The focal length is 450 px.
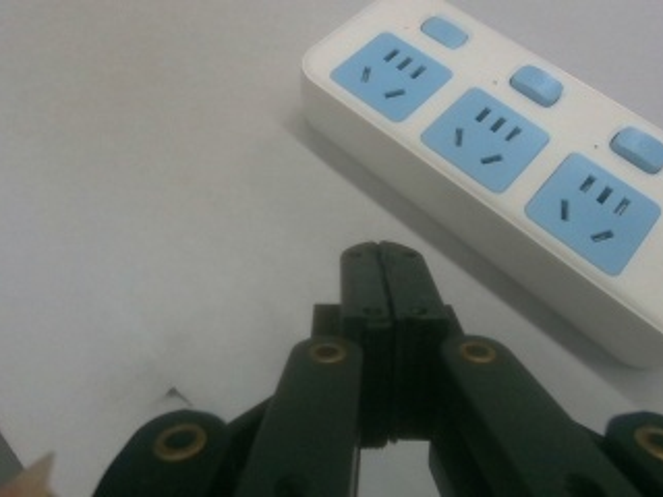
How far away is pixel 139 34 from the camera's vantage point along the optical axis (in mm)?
212

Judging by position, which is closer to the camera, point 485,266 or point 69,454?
point 69,454

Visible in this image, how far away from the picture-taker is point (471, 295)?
0.532 feet

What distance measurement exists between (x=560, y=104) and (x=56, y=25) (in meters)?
0.23

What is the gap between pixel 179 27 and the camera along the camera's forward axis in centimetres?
21.4

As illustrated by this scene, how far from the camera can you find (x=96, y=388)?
0.15m

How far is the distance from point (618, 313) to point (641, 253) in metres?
0.02

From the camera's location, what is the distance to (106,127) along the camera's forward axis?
0.19 metres

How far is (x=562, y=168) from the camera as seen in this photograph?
0.486ft

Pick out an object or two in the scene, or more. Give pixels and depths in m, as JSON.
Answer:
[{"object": "power strip", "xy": [521, 156], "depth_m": 0.150}]

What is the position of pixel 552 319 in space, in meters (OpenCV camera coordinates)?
(0.079, 0.026, 0.159)

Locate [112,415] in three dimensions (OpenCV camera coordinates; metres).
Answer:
(-0.070, 0.053, 0.143)

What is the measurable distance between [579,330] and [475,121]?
82 millimetres

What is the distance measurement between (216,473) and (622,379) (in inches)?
5.92

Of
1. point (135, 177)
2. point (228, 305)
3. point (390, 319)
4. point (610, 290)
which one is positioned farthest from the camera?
point (135, 177)

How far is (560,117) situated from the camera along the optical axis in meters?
0.16

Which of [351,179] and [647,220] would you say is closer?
[647,220]

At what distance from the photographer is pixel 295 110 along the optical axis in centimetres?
19.5
